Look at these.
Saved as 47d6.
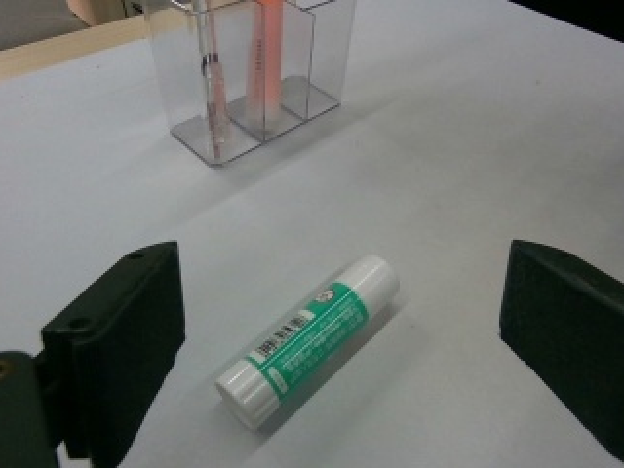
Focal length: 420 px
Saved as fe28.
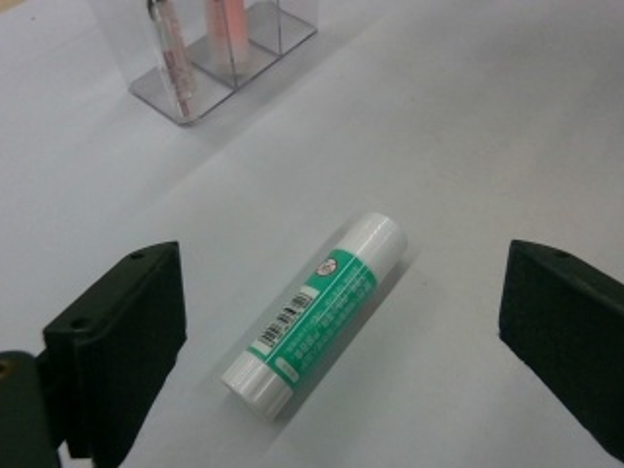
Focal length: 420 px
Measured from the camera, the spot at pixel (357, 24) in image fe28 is thirty centimetres away.
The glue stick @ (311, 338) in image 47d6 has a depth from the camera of eighteen centimetres.
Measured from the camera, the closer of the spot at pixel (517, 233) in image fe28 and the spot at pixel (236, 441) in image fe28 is the spot at pixel (236, 441) in image fe28.
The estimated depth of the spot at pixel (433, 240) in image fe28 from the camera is twenty-one centimetres.
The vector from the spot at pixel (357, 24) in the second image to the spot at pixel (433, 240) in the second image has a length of eighteen centimetres.
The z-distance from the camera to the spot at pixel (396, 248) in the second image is nineteen centimetres.
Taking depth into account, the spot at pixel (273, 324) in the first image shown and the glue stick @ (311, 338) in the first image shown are three centimetres apart.
